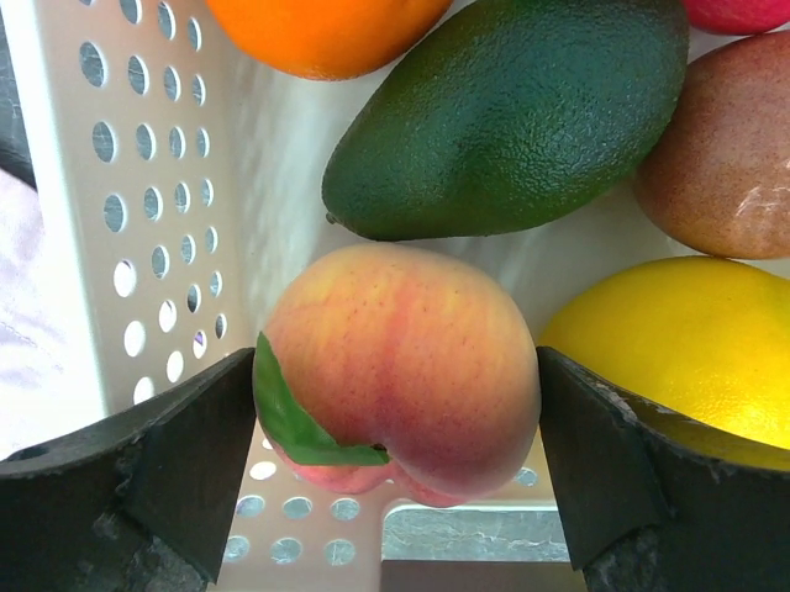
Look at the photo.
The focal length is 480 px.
How far is the white perforated basket @ (148, 185) beyond where the jaws currently end, along the gripper axis?
1.4 cm

I'm aiming for the dark green avocado @ (519, 117): left or right from here?
a) left
b) right
b)

left/right distance from the fingertips to the white perforated basket @ (148, 185)
a) left: 5.9 cm
b) right: 5.9 cm
a)

How far does the peach @ (407, 345) sit to either side of the jaws?
Right: 0.3 cm

How far is the dark green avocado @ (519, 117) beyond where the jaws currently end, along the gripper axis?
2.2 cm

gap between jaw tips and the yellow fruit @ (679, 345)?
a) 16.9 cm
b) 8.0 cm
b)

